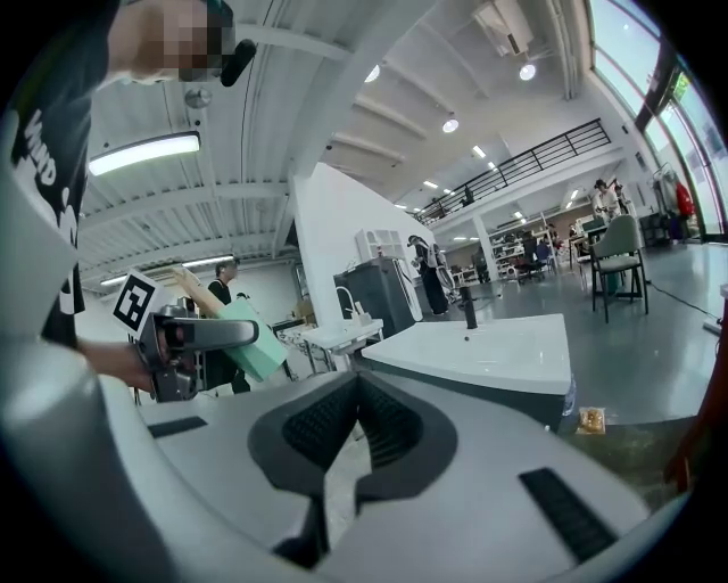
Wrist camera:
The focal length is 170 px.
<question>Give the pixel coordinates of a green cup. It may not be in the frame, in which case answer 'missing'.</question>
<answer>missing</answer>
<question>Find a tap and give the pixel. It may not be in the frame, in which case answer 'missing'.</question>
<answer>(469,309)</answer>
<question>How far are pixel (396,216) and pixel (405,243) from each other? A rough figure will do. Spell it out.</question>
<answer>Seventy-three centimetres</answer>
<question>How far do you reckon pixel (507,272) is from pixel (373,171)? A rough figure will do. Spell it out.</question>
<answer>Six hundred eighty-two centimetres</answer>
